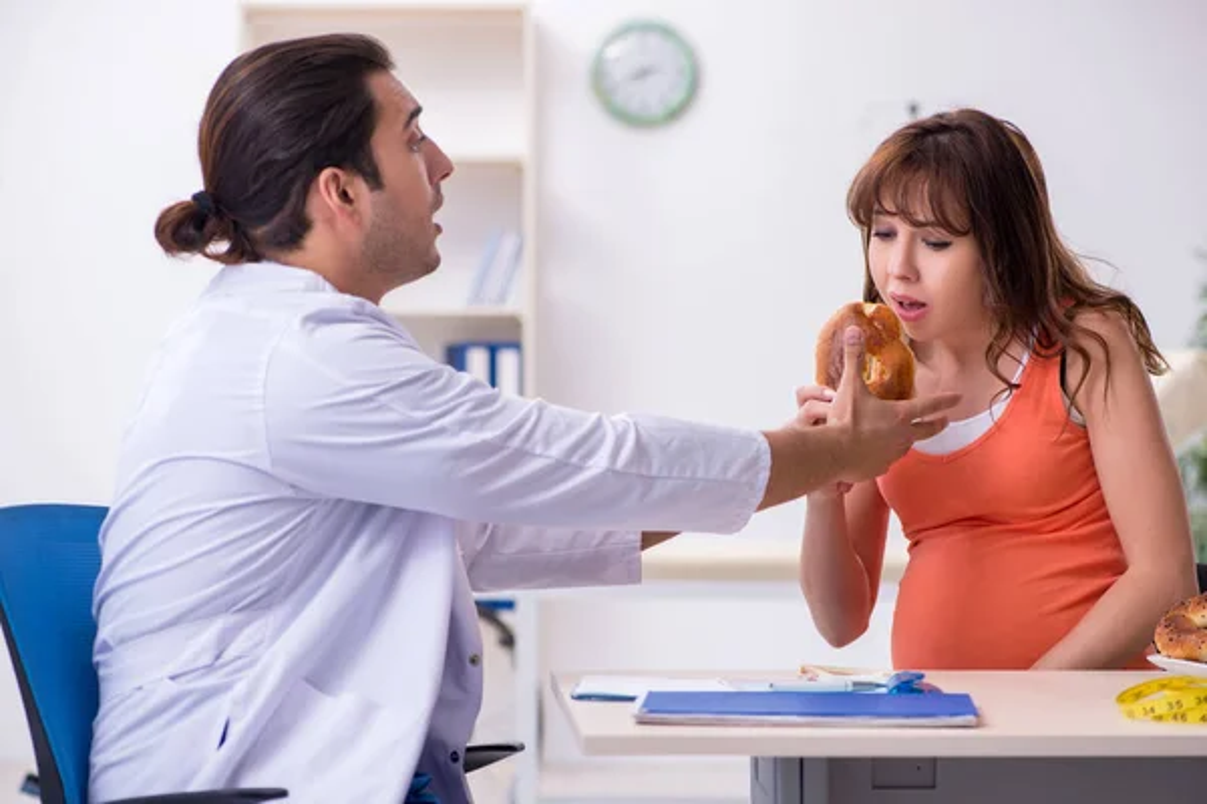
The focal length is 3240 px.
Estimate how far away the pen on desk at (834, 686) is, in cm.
439.0
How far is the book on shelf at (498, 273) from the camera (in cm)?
779.5
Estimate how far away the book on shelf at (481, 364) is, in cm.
774.6
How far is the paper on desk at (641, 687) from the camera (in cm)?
454.8
